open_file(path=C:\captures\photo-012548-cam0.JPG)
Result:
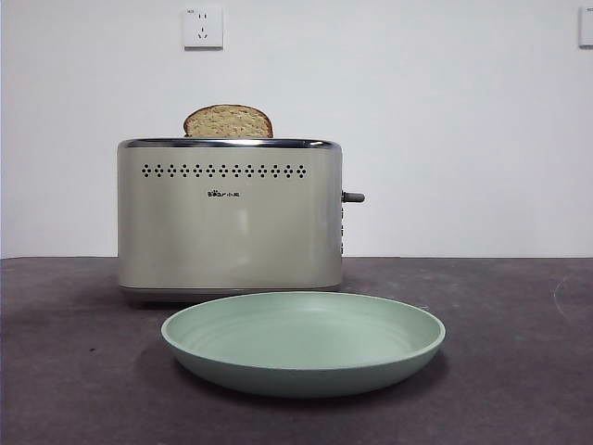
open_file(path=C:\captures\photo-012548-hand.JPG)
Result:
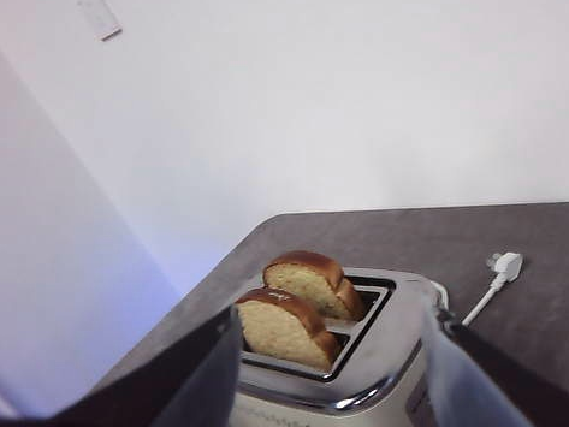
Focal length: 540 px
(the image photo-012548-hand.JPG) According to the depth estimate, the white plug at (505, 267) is 67.7 cm from the camera.
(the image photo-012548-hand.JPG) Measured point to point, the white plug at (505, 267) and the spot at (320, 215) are 49.0 cm apart.
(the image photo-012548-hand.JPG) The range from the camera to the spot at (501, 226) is 79.5 cm.
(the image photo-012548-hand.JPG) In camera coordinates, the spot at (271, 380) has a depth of 45.2 cm.
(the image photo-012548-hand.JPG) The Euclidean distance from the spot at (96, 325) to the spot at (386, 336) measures 122.9 cm.
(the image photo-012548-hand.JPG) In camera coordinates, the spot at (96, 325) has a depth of 149.6 cm.
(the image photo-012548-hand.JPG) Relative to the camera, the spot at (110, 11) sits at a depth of 109.0 cm.
